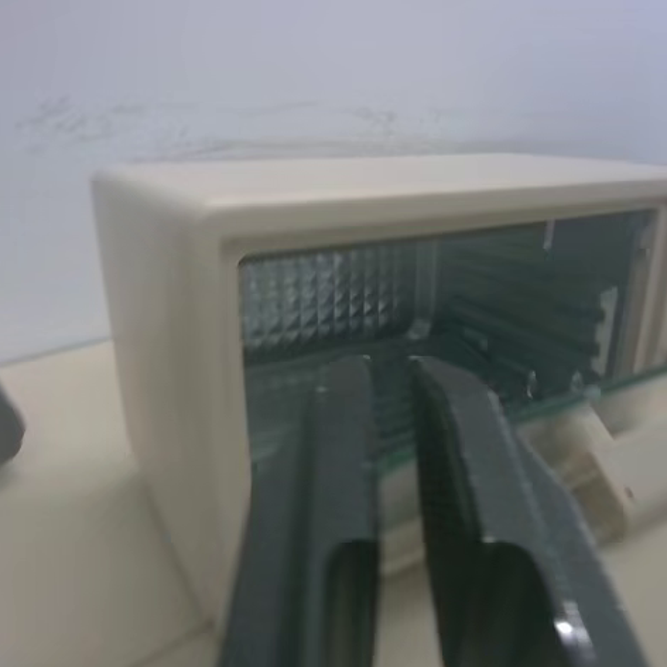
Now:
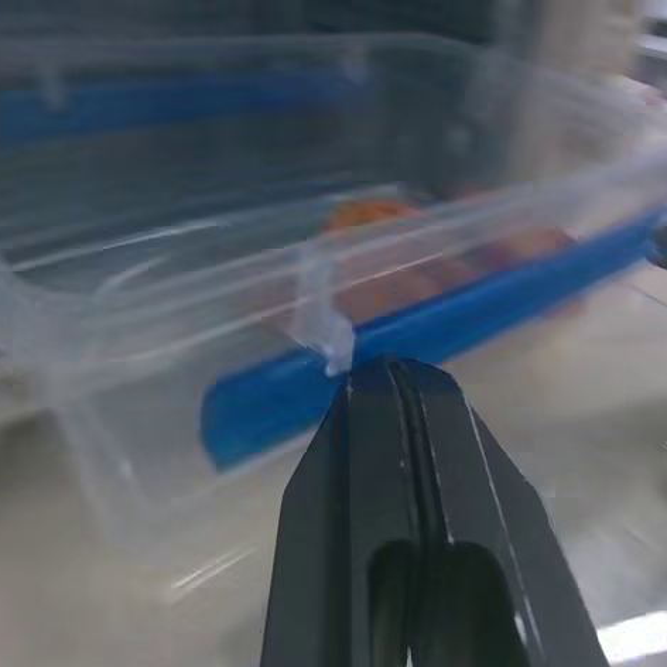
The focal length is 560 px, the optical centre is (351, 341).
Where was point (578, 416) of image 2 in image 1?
out of view
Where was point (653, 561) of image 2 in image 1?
out of view
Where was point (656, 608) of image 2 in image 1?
out of view
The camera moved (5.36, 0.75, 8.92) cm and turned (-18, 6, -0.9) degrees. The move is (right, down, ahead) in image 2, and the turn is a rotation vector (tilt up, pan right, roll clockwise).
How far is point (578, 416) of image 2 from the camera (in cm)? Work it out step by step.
Match in image 1: out of view, so can't triangulate
Estimated depth ≈ 20.6 cm
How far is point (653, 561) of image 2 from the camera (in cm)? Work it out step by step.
Match in image 1: out of view, so can't triangulate
Estimated depth ≈ 16.1 cm
